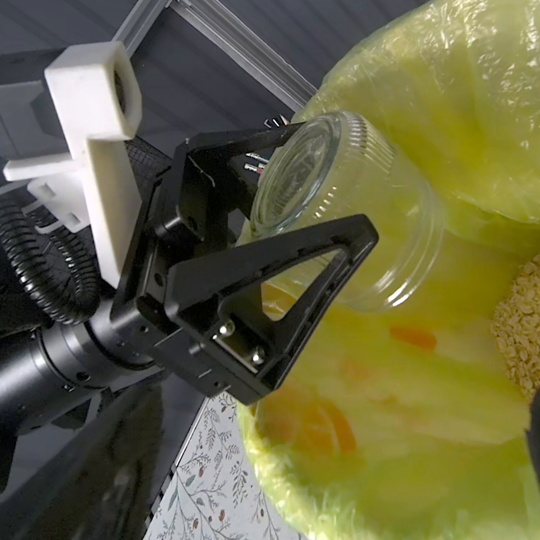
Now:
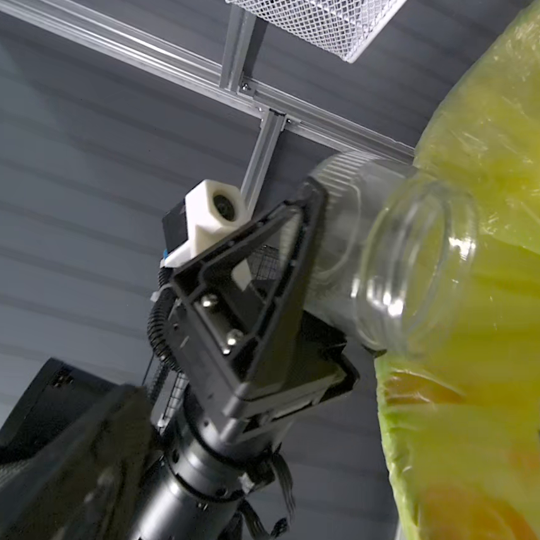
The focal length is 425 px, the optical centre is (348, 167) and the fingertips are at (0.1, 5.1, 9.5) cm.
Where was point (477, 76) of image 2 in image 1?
[406, 27]
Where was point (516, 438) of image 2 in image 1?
[347, 353]
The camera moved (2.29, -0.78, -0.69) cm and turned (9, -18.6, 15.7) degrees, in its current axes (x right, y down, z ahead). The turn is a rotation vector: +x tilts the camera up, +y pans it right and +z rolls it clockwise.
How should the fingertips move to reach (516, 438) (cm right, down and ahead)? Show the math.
In image 1: (347, 353)
Lens distortion: small, but non-square pixels can throw off triangulation
Estimated depth ≈ 23.8 cm
Right of the camera ≈ 9.4 cm
Down from the camera ≈ 14.2 cm
From the fingertips = (right, down, depth) − fingertips = (9.4, 14.2, 23.8) − (0.1, 5.1, 9.5) = (9.3, 9.1, 14.3) cm
Between the fingers? no
